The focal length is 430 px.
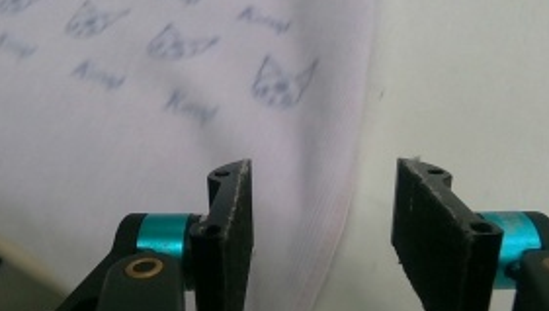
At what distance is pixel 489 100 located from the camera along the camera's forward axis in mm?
164

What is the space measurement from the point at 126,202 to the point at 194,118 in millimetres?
42

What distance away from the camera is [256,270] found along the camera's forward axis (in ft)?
0.397

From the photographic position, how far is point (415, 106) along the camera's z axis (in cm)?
16.5

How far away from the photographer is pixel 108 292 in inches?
2.46

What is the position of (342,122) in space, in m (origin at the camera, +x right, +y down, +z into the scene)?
(0.025, -0.012, 0.154)

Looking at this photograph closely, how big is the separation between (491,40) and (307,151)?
0.102 metres

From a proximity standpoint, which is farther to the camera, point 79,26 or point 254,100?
point 79,26

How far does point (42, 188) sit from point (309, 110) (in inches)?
4.15

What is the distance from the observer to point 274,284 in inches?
4.51

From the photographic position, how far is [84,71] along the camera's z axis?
0.640 feet

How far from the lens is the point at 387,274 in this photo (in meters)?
0.132

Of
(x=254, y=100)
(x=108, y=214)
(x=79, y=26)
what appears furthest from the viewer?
(x=79, y=26)

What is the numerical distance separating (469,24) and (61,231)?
18.5 cm

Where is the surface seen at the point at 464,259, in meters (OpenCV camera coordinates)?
(0.032, 0.017, 0.070)

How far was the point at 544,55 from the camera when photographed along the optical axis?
174 mm

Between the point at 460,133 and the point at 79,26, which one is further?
the point at 79,26

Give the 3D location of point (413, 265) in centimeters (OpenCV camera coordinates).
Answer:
(3.0, 2.3, 8.9)

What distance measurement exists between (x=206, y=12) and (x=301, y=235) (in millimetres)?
131

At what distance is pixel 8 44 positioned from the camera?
21.2 centimetres

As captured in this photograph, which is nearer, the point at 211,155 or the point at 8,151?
the point at 211,155

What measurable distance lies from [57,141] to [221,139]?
0.232ft

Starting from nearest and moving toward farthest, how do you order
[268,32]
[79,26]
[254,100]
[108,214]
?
[108,214] < [254,100] < [268,32] < [79,26]
